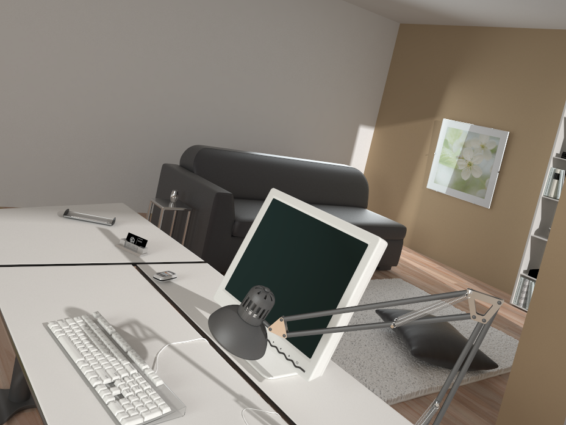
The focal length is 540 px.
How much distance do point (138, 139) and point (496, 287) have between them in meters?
3.84

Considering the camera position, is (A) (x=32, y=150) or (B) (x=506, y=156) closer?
(A) (x=32, y=150)

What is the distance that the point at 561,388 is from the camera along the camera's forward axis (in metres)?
2.24

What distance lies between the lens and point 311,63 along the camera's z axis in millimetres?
5941

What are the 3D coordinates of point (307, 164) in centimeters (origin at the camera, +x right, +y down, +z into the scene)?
(24, -47, 519)

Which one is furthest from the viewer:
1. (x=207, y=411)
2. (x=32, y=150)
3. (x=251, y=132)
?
(x=251, y=132)

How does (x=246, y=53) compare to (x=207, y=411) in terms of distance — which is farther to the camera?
(x=246, y=53)

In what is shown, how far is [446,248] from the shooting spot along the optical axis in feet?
19.7

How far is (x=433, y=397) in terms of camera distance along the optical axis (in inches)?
120

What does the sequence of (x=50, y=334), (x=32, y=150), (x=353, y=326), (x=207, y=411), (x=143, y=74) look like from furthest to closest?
1. (x=143, y=74)
2. (x=32, y=150)
3. (x=50, y=334)
4. (x=207, y=411)
5. (x=353, y=326)

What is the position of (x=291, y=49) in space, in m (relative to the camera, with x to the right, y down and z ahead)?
(0.10, -1.78, 5.73)

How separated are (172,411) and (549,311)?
1.73 meters

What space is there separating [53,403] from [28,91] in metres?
3.81

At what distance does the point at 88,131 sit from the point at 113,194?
0.65m

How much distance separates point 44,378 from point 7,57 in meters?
3.72

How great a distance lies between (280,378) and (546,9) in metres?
4.34

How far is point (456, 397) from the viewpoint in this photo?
3110 mm

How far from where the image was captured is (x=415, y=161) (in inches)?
250

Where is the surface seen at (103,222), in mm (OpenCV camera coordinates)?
(-785, 42, 2363)

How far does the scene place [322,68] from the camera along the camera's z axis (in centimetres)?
606

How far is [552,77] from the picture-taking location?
5.11 meters

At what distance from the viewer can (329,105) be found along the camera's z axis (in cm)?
629

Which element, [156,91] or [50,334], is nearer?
[50,334]
